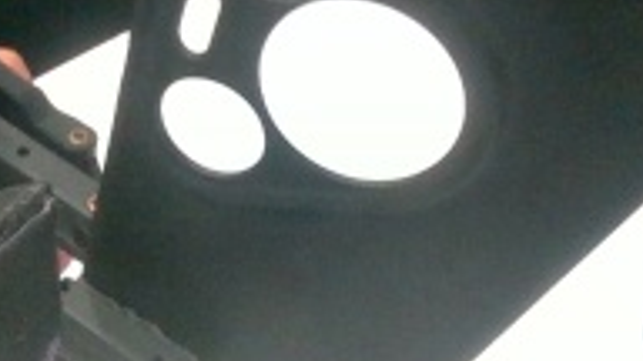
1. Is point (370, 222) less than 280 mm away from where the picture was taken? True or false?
True.
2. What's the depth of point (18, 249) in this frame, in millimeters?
77
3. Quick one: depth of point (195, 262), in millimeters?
136
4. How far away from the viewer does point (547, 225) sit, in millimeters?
110
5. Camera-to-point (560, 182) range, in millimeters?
110
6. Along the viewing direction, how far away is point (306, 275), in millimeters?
127
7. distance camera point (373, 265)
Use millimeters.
122
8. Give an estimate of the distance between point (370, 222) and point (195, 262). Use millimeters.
38
